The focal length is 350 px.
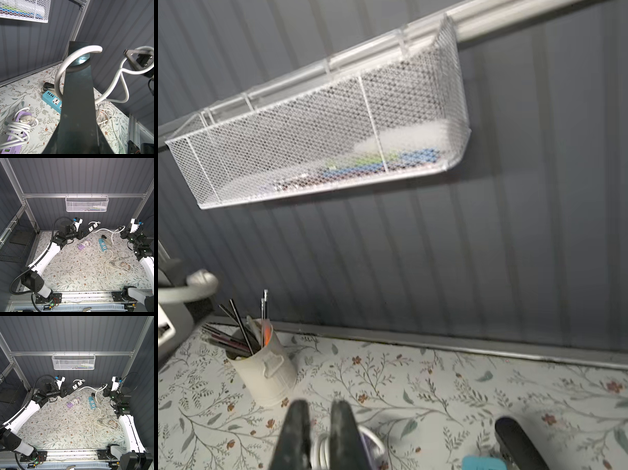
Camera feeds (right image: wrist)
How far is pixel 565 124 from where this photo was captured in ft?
1.378

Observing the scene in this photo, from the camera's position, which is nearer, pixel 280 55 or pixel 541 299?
pixel 280 55

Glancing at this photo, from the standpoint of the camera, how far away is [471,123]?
445 mm

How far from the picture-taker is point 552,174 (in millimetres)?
454

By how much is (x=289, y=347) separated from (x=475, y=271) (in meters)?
0.407

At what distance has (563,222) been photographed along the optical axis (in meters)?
0.485

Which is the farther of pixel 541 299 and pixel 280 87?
pixel 541 299

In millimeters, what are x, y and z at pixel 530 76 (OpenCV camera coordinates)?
(141, -159, 402)

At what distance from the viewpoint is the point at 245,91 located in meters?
0.499

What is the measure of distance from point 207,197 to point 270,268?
28.1 cm

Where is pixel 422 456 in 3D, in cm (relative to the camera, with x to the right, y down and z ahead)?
(3.4, 27.6, 49.0)

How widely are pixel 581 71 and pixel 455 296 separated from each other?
1.112 ft

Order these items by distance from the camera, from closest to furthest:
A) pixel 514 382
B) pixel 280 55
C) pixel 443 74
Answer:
pixel 443 74
pixel 280 55
pixel 514 382

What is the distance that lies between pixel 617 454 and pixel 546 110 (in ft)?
1.207

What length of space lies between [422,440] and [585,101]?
43.8cm

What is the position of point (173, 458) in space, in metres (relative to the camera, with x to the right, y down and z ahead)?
(-0.387, 0.369, 0.558)

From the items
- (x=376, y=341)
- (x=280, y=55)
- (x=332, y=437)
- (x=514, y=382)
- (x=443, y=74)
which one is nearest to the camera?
(x=332, y=437)

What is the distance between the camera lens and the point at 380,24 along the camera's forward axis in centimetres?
40.5

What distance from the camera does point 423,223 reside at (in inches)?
21.38

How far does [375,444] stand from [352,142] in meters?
0.370

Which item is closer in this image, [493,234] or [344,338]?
[493,234]

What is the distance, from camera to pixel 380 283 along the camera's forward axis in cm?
64.2

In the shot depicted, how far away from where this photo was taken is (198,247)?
30.06 inches
